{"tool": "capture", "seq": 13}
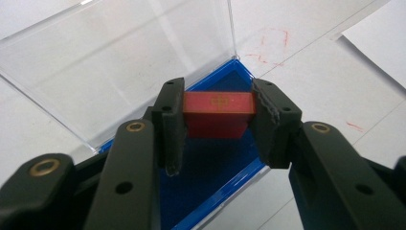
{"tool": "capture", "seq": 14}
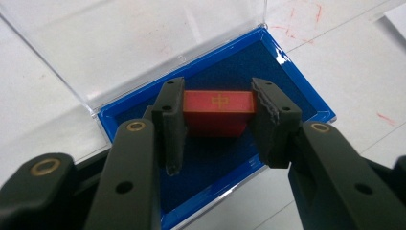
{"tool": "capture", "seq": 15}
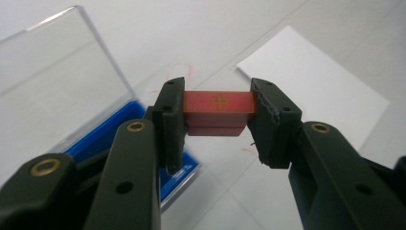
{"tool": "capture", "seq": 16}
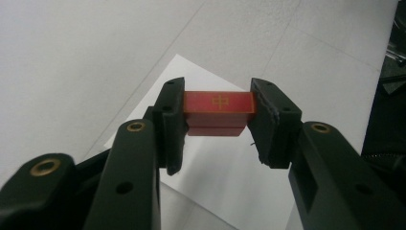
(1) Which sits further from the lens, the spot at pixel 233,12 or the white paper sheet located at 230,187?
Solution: the spot at pixel 233,12
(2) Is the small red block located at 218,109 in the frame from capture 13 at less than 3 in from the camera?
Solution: no
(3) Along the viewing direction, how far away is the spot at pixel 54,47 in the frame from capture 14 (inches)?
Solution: approximately 6.3 in
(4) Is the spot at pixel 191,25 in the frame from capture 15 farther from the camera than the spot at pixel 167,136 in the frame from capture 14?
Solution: yes
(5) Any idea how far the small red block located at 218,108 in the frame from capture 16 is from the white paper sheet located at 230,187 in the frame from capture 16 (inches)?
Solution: approximately 3.4 in
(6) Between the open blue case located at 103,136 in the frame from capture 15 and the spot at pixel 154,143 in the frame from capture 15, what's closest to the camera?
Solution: the spot at pixel 154,143 in the frame from capture 15
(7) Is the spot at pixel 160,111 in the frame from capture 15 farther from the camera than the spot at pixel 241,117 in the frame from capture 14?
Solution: no
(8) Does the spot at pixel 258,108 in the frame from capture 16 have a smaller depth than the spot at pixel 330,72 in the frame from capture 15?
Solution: yes
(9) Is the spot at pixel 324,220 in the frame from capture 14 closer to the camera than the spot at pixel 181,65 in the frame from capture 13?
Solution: yes
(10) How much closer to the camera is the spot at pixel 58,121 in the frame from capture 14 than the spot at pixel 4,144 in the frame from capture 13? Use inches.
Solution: 1.0 in
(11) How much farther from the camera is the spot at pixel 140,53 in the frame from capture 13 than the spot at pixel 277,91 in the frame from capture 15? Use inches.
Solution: 4.1 in
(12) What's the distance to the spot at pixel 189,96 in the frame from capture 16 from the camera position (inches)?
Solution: approximately 4.0 in
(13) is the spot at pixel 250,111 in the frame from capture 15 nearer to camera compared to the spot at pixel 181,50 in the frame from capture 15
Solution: yes
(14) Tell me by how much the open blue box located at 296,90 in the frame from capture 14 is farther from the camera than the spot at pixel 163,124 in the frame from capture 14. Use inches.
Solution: approximately 2.4 in
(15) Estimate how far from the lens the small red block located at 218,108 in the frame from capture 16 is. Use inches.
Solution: approximately 4.0 in
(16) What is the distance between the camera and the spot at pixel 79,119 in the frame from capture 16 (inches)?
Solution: approximately 6.7 in
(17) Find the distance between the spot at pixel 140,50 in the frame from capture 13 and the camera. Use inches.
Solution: approximately 7.9 in
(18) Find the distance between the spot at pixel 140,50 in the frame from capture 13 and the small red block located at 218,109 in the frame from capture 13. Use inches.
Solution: approximately 5.3 in
